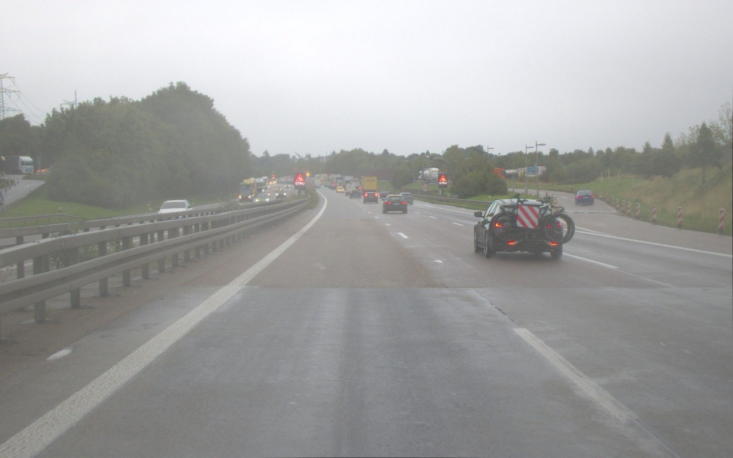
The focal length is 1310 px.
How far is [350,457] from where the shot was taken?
738 centimetres

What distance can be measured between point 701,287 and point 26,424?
13549mm

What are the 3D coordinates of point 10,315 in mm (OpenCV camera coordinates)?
(-3761, 962, 13903)

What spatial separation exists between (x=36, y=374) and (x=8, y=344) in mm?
2267

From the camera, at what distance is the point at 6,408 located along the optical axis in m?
9.22

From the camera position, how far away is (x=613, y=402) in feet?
30.4

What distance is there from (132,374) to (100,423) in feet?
6.24

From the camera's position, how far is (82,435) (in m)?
7.98

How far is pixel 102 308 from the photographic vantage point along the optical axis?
1652 cm

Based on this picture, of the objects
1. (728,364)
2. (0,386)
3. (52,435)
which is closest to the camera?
(52,435)

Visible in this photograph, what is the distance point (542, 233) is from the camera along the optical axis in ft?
95.2

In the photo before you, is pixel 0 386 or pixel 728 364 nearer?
pixel 0 386

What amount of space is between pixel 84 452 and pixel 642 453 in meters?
3.22

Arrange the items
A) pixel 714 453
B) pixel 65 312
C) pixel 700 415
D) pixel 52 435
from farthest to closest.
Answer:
pixel 65 312 → pixel 700 415 → pixel 52 435 → pixel 714 453

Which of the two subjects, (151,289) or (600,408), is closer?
(600,408)

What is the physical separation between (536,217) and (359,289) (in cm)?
1063

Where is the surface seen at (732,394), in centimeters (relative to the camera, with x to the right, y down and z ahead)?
(267, 123, 948)

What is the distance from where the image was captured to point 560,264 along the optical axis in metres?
25.6

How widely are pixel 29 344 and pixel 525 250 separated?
1745cm

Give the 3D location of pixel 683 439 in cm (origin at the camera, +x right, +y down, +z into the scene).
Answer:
(191, 128, 783)

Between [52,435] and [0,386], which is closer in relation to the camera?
[52,435]

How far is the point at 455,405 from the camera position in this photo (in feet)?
29.9

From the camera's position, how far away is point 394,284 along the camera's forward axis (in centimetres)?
2017
